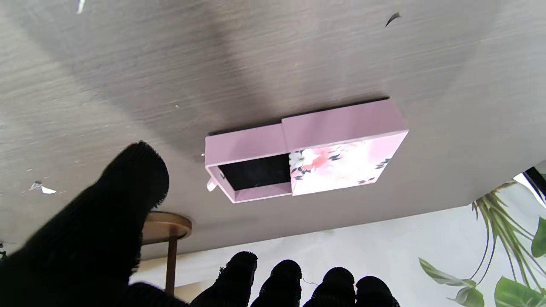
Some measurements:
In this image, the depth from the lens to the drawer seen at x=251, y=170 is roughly 232 millimetres.
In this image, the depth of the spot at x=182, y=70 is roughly 141 millimetres.
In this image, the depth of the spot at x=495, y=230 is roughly 505 millimetres.
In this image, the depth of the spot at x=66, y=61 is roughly 126 millimetres.
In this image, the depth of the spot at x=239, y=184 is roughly 253 millimetres.
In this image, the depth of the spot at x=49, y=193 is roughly 250 millimetres.
